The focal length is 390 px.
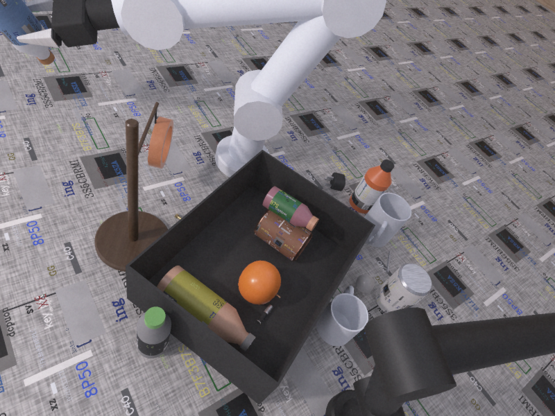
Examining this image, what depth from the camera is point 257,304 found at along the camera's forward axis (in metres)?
0.763

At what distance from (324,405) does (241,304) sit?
0.769 ft

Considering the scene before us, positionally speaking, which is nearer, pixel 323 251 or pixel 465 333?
pixel 465 333

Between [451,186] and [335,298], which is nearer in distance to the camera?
[335,298]

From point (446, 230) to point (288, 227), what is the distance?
1.651 ft

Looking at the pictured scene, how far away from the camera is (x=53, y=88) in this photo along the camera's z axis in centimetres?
97.7

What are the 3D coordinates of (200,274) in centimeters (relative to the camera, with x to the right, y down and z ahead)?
(-15.4, 13.2, 76.9)

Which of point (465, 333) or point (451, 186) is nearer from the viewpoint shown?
point (465, 333)

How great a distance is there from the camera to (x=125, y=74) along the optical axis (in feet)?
3.571

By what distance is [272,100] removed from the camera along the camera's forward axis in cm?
80.5

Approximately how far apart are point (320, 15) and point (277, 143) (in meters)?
0.440

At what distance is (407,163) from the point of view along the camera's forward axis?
1194 millimetres

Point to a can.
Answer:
(282, 235)

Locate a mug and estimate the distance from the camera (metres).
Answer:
(385, 221), 0.873 metres

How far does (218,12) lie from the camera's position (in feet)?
2.223

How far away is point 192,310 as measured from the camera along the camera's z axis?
66.4cm

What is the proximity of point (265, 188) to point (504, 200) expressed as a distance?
794 millimetres

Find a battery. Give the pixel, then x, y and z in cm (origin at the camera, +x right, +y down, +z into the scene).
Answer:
(264,314), at (-2.5, 20.5, 74.3)

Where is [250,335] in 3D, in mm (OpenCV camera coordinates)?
(-47, 222, 674)

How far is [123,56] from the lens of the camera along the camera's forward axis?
1.136m
